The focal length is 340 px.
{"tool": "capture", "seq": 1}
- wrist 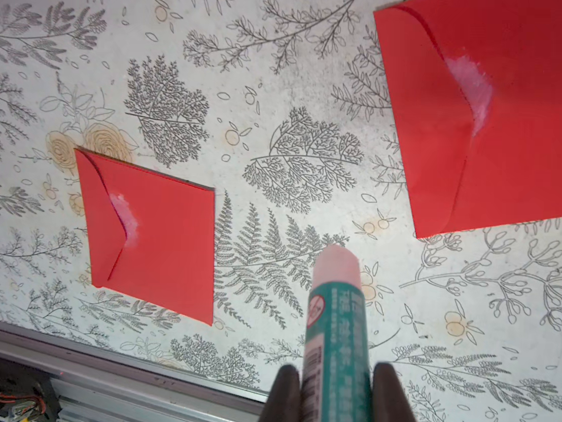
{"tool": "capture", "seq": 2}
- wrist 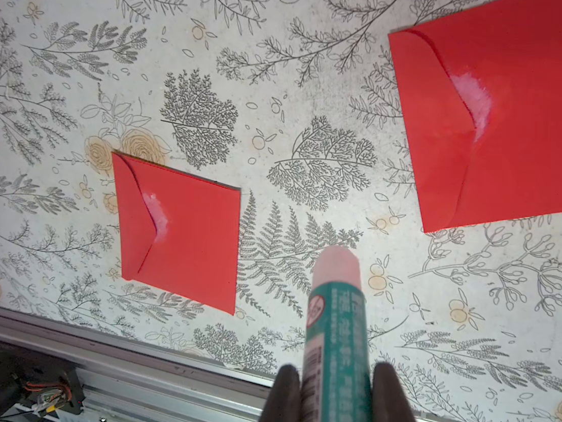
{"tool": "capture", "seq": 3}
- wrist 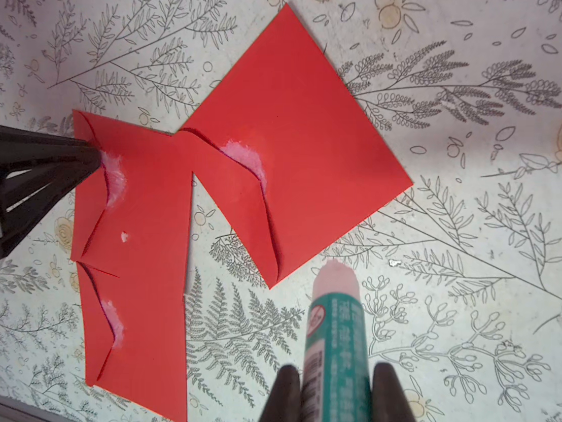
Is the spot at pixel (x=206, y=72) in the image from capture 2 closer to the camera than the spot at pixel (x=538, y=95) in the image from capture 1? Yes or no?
No.
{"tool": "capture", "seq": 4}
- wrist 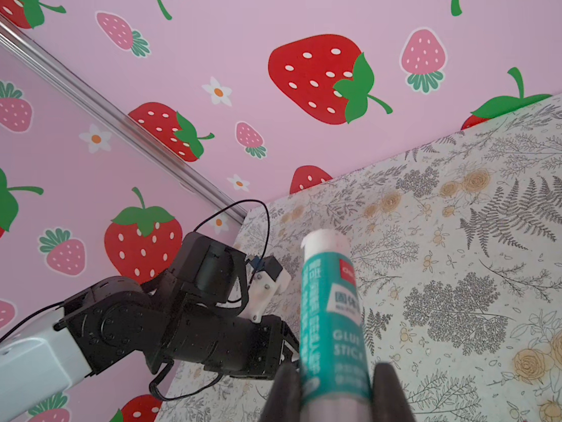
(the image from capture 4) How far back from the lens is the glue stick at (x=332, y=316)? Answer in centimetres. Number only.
9.8
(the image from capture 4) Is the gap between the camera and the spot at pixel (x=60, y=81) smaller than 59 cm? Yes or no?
No.
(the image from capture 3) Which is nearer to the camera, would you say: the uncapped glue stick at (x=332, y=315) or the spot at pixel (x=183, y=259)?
uncapped glue stick at (x=332, y=315)
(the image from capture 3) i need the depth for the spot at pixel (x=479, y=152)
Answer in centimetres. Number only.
14.3
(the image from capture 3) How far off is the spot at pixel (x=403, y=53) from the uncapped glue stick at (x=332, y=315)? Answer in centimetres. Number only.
11.8
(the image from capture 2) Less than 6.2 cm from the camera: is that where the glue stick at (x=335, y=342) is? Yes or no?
No.
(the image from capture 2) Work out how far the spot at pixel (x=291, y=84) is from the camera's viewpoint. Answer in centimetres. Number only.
19.3
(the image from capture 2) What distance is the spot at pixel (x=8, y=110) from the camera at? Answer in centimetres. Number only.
27.5
